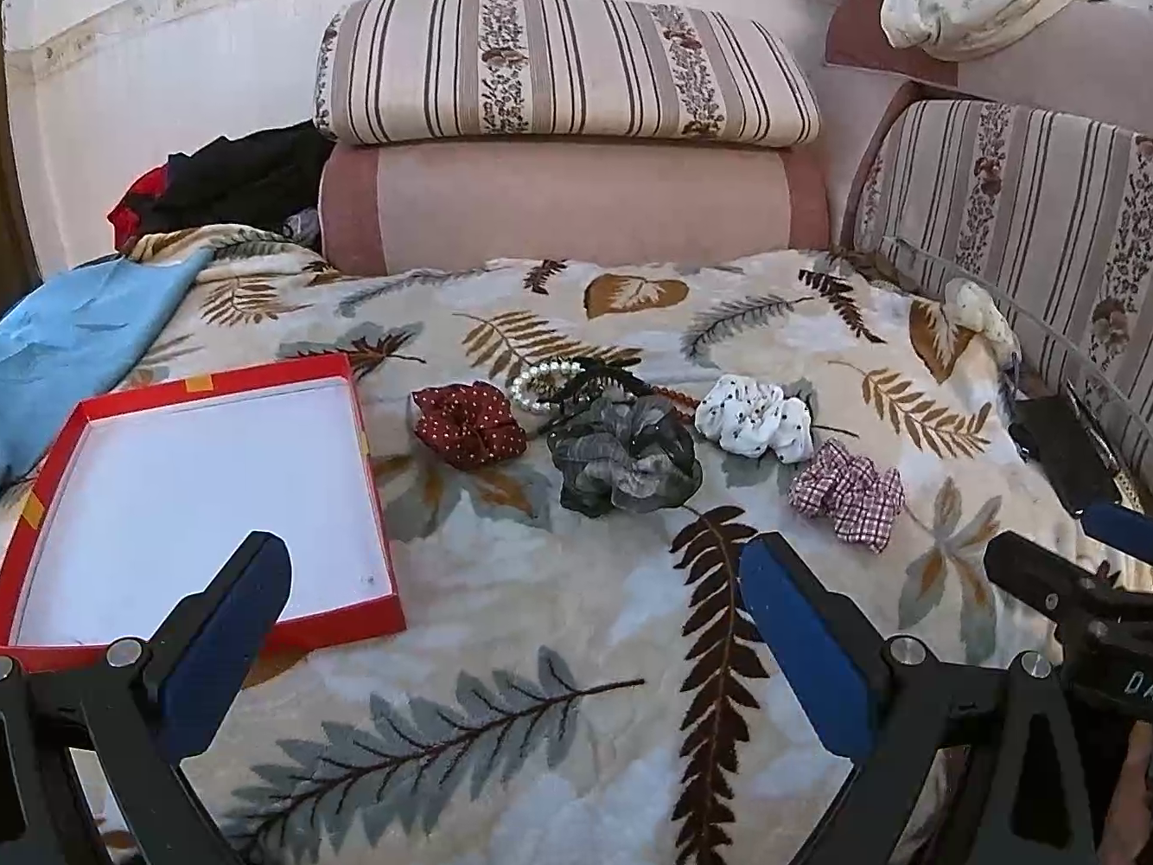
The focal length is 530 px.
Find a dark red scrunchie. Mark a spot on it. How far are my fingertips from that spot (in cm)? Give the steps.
Where the fingertips would meet: at (517, 521), depth ≈ 13.1 cm
Dark red scrunchie: at (468, 422), depth ≈ 36.1 cm
Forward = object depth - fingertip depth = 36.1 - 13.1 = 23.0 cm
Right of the fingertips ≈ -3.4 cm
Down from the fingertips ≈ -0.8 cm
Total distance = √(forward² + right² + down²) = √(23.0² + (-3.4)² + (-0.8)²) = 23.3 cm
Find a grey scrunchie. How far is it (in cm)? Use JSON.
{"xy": [626, 465], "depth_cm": 28.4}
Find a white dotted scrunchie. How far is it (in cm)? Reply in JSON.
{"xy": [753, 415], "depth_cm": 36.2}
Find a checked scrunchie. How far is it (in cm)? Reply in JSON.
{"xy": [850, 493], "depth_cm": 27.4}
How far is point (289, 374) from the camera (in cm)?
42.2
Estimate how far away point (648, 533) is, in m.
0.30
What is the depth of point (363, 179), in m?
0.70
